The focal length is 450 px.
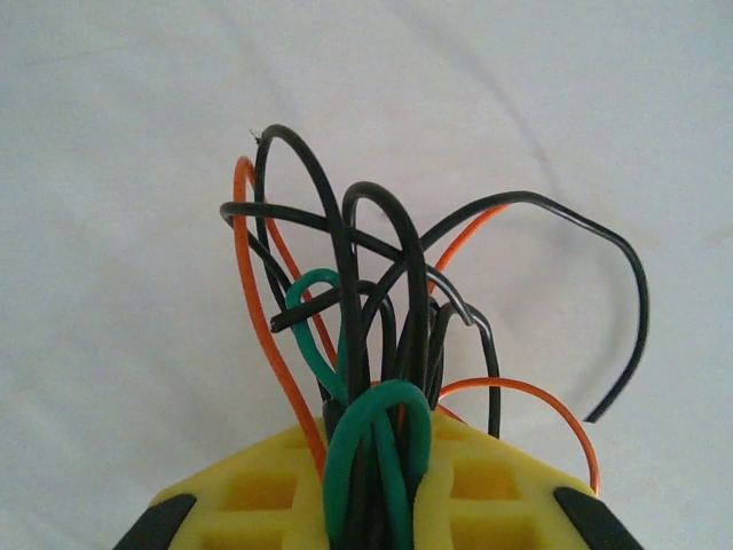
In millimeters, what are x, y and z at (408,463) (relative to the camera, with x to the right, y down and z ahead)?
(6, 26, 62)

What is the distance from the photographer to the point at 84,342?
11.1 cm

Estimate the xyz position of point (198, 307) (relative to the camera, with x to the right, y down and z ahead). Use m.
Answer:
(-0.043, 0.009, 0.115)

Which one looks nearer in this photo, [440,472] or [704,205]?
[440,472]

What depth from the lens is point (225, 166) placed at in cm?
11.5

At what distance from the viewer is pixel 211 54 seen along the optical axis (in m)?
0.113

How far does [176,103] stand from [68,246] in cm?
4.4

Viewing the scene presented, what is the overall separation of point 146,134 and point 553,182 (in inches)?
4.38

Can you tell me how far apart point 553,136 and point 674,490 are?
0.119 meters

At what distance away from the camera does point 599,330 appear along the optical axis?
136 mm

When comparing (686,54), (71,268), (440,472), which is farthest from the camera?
(686,54)

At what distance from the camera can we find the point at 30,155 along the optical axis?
0.350 ft

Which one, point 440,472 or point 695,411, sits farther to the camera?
point 695,411

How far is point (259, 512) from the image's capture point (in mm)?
61

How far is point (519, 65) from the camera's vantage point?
5.00 inches

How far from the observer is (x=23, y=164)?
107 mm

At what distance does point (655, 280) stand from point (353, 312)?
0.117m

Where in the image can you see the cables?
(367, 332)
